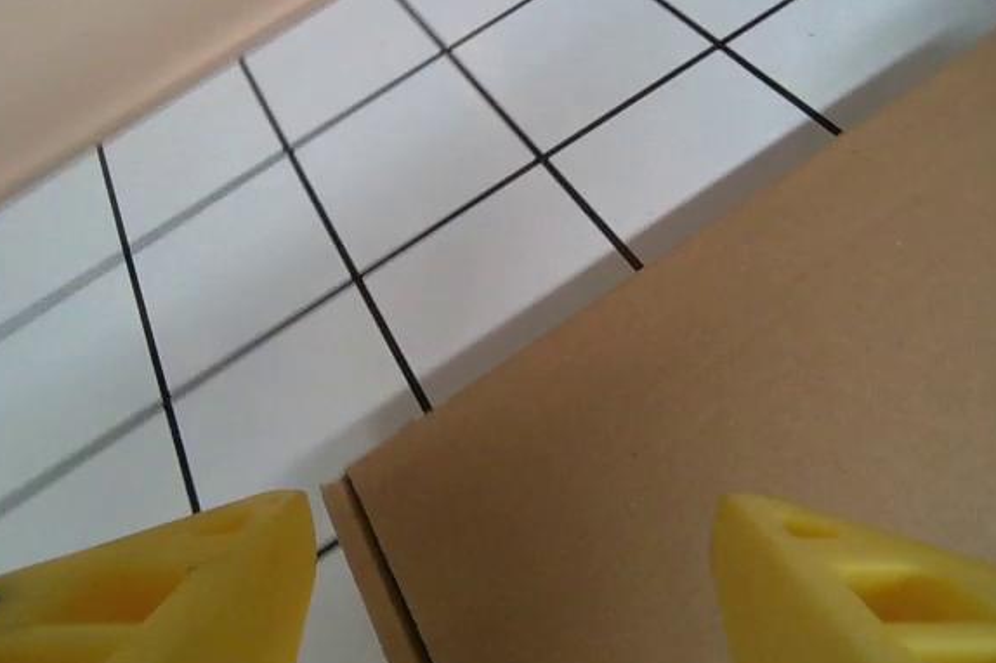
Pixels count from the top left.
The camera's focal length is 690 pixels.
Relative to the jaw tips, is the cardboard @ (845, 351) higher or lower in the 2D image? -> higher
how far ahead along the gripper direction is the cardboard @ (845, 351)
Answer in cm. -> 8.8
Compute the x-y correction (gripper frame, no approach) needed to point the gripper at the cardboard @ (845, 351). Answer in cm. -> right by 9.1, down by 2.8
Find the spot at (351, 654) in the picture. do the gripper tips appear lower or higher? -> higher
